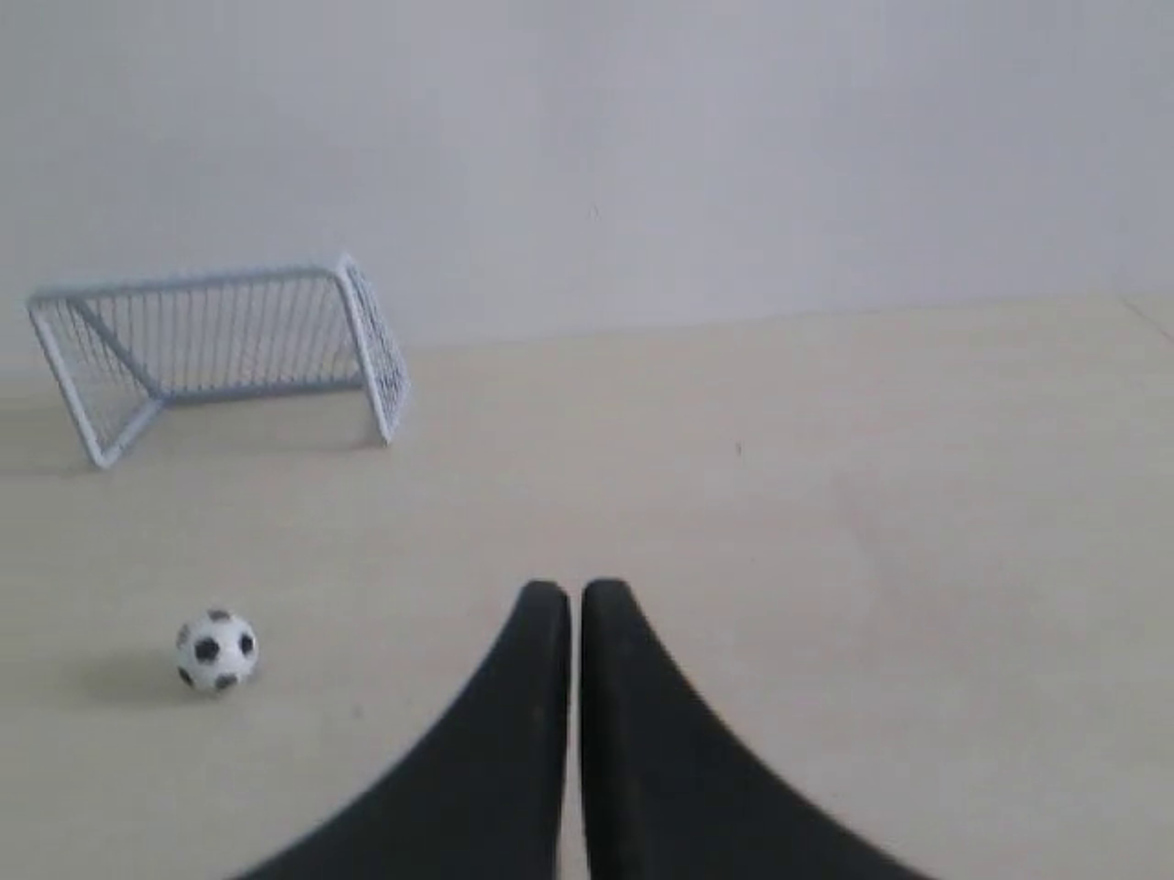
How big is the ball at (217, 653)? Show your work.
True span ≈ 3.7 cm
Edge pixels: (217, 609), (217, 692)
Apparent span = 692 − 609 = 83 px
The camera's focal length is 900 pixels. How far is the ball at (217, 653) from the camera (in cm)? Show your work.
Depth = focal length × true span / apparent span = 900 × 3.7 / 83 = 40.1 cm
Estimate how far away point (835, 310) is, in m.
0.693
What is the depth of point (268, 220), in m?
0.669
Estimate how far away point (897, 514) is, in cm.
49.4
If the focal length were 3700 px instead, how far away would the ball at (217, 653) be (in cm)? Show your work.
Depth = focal length × true span / apparent span = 3700 × 3.7 / 83 = 164.9 cm
